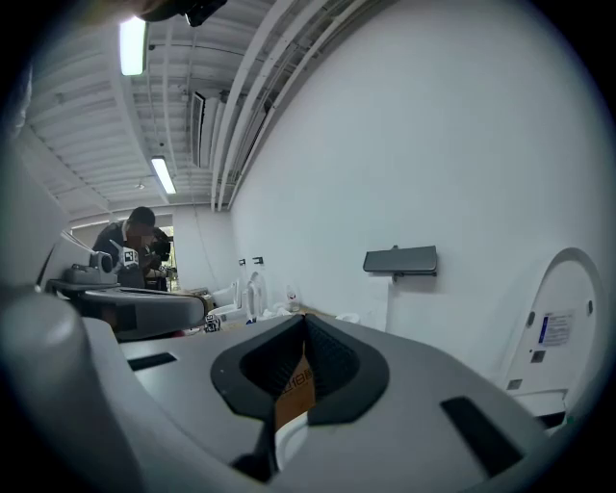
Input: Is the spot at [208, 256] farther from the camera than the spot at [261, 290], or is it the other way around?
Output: the spot at [208, 256]
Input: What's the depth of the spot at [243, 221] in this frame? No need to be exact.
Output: 2.5 meters
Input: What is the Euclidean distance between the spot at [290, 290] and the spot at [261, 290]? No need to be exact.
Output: 0.3 meters
